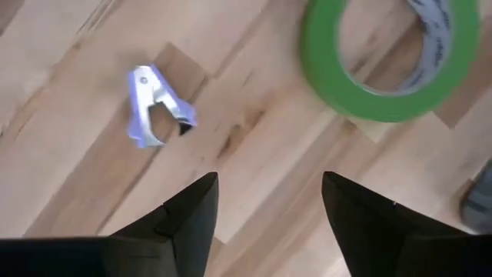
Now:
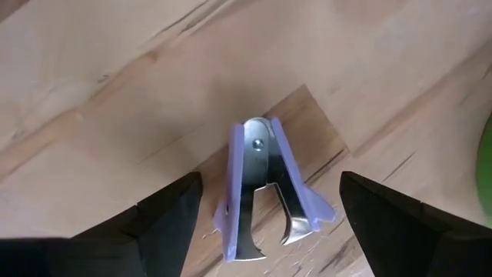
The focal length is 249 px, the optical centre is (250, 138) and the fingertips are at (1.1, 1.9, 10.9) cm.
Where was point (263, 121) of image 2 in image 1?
[145, 67]
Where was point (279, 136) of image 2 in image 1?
[155, 73]
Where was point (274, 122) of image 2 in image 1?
[151, 66]
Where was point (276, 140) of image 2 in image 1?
[154, 76]
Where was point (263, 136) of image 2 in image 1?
[146, 75]
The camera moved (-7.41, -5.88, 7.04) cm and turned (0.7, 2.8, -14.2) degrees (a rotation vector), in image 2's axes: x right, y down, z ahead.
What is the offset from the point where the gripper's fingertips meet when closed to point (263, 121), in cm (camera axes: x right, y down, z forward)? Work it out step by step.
Same point in image 1: (145, 67)
Lens distortion: small
Corrected for the turn = (145, 67) rotated by (-0.7, -2.8, 14.2) degrees = (152, 43)
Parallax in x = 152 - 263 = -111 px
Pixels from centre = 152 - 250 = -98 px
Depth = (focal length * move right - pixels from centre * move ahead) / parallax = (249 * (-7.41) - (-98) * 7.04) / (-111) = (-1845.09 - (-689.92)) / (-111) = -1155.17 / (-111) = 10.4 cm
Right of the camera = (x - centre x) * depth / focal length = (263 - 250) * 10.4 / 249 = 0.5 cm
Down from the camera = (y - centre y) * depth / focal length = (121 - 138) * 10.4 / 249 = -0.7 cm
Offset = (right, down, depth) - fingertips = (0.5, -0.7, 10.4) - (1.1, 1.9, 10.9) = (-0.6, -2.6, -0.5) cm
Between the fingers? no
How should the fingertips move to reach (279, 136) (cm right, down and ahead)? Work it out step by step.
Same point in image 1: (155, 73)
Lens distortion: small
Corrected for the turn = (155, 73) rotated by (-0.7, -2.8, 14.2) degrees = (160, 52)
Parallax in x = 160 - 279 = -119 px
Pixels from centre = 160 - 250 = -90 px
Depth = (focal length * move right - pixels from centre * move ahead) / parallax = (249 * (-7.41) - (-90) * 7.04) / (-119) = (-1845.09 - (-633.6)) / (-119) = -1211.49 / (-119) = 10.2 cm
Right of the camera = (x - centre x) * depth / focal length = (279 - 250) * 10.2 / 249 = 1.2 cm
Down from the camera = (y - centre y) * depth / focal length = (136 - 138) * 10.2 / 249 = -0.1 cm
Offset = (right, down, depth) - fingertips = (1.2, -0.1, 10.2) - (1.1, 1.9, 10.9) = (0.1, -2.0, -0.7) cm
Between the fingers? no
